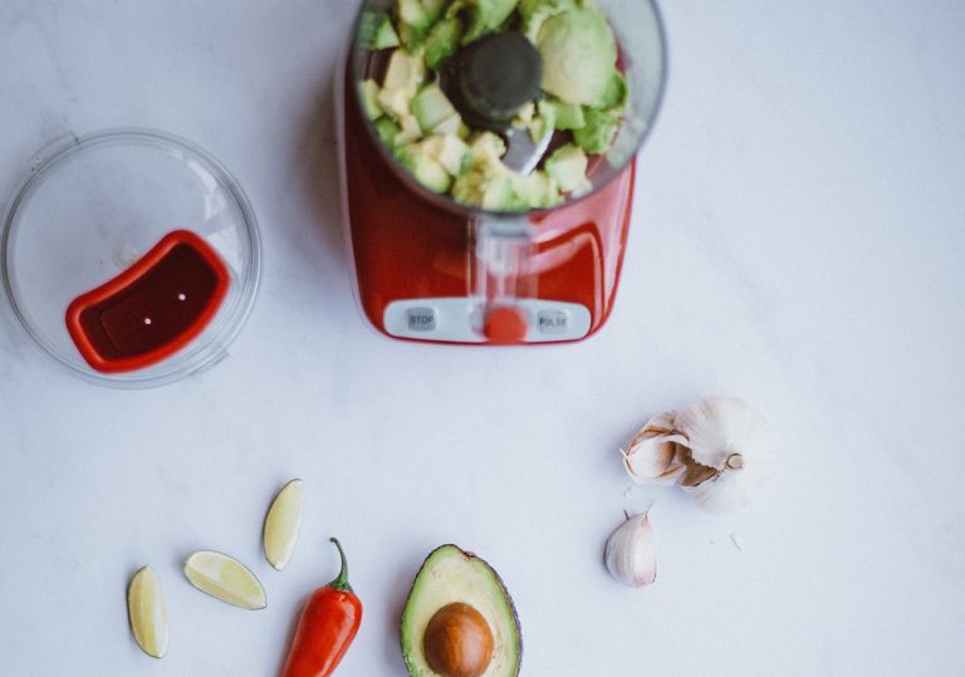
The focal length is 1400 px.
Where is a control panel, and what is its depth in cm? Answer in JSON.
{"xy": [469, 319], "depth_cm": 62.7}
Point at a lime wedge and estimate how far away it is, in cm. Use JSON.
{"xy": [147, 612], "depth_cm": 68.9}
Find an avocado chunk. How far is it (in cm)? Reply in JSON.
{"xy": [401, 83], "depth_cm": 56.3}
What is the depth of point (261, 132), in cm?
68.5
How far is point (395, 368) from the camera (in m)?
0.69
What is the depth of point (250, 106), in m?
0.68
